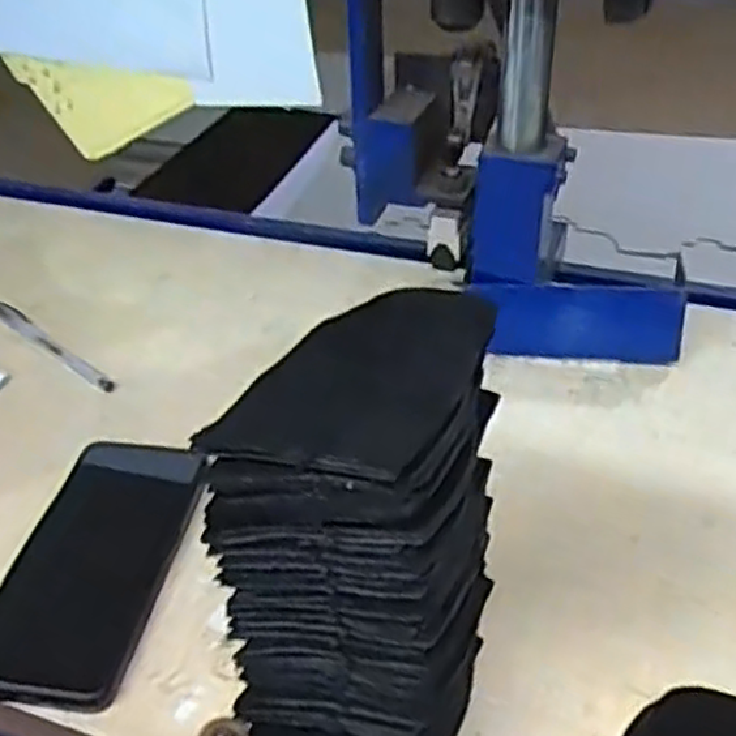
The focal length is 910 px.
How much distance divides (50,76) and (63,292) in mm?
174

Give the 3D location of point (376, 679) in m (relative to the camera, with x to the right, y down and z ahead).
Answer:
(0.003, 0.109, 0.317)

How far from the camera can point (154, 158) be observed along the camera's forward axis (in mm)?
2219

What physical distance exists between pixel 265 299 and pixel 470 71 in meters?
0.21

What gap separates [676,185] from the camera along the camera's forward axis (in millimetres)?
1528

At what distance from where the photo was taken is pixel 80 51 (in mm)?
665

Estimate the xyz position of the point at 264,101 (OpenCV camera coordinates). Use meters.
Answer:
(-0.074, -0.189, 0.644)

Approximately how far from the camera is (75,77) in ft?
2.26

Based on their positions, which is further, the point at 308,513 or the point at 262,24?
the point at 262,24

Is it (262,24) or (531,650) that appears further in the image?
(262,24)

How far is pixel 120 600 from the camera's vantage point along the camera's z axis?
52.9cm

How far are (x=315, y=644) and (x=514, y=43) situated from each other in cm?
34.3

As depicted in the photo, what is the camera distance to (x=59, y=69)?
68.3cm

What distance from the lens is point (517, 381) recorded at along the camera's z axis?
0.57 m

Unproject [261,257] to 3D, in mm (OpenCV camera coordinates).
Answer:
(-79, -81, 669)

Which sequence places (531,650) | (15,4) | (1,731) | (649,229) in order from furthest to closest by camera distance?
(649,229), (15,4), (531,650), (1,731)

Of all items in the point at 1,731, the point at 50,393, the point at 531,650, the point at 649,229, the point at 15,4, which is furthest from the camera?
the point at 649,229

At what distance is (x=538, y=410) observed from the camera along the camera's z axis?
54.9 centimetres

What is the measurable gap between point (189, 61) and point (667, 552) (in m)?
0.45

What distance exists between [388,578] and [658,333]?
33.5cm

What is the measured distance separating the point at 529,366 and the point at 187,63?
320mm

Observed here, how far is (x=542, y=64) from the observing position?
505 millimetres
